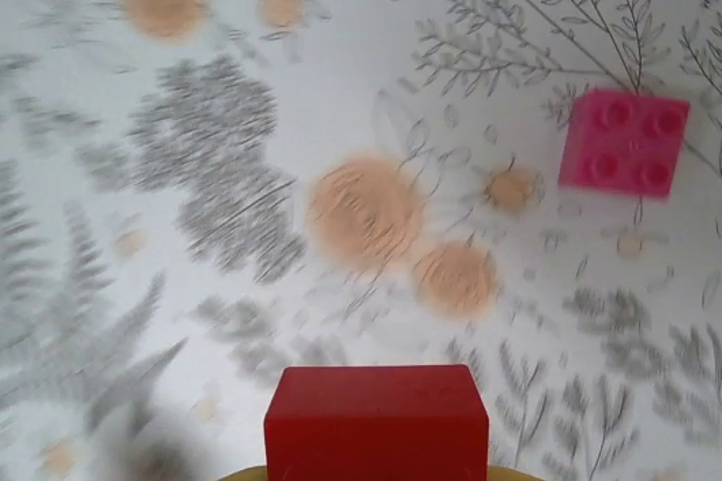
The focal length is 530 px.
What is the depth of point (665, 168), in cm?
16.8
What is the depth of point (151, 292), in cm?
21.0
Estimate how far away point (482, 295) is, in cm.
20.2
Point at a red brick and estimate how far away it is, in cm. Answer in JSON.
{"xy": [378, 448], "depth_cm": 7.5}
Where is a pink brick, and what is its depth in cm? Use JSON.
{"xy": [624, 141], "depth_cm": 16.9}
